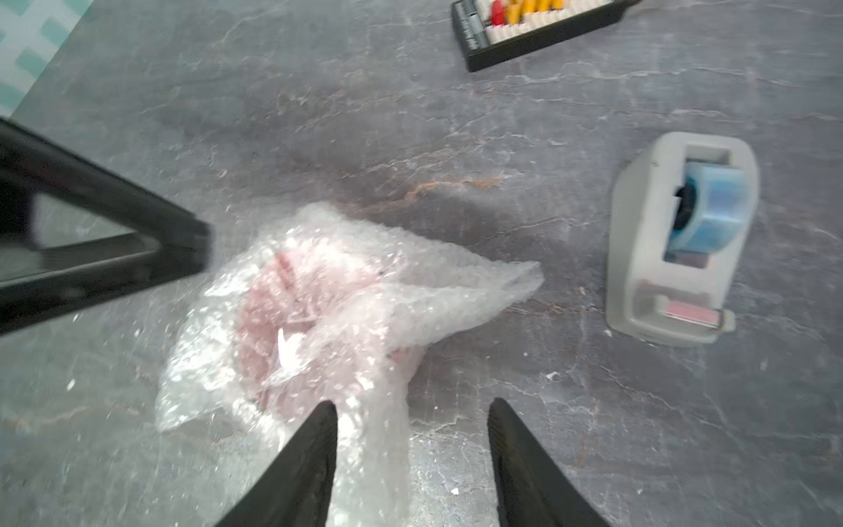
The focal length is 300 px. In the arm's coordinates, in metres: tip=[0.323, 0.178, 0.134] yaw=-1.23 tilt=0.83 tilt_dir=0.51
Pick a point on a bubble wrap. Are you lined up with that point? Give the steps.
Bubble wrap: at (314, 321)
Spot straight below the gripper: (446, 396)
Gap right in the picture ≈ -0.059 m
Gap up in the picture ≈ 0.037 m
Picture right, in the arm's axes = (cos(yaw), sin(yaw)) = (cos(-1.23), sin(-1.23)) = (0.334, -0.942)
Picture up, in the arm's axes = (-sin(yaw), cos(yaw)) = (0.942, 0.334)
Move = gap right × picture right + gap up × picture up = -0.059 × (0.334, -0.942) + 0.037 × (0.942, 0.334) = (0.015, 0.068) m
Goal = tip + move = (0.323, 0.178) + (0.015, 0.068) = (0.338, 0.246) m
Length of the move = √(0.015² + 0.068²) = 0.070 m
Lined up (within 0.02 m)? 0.070 ≥ 0.02, so no
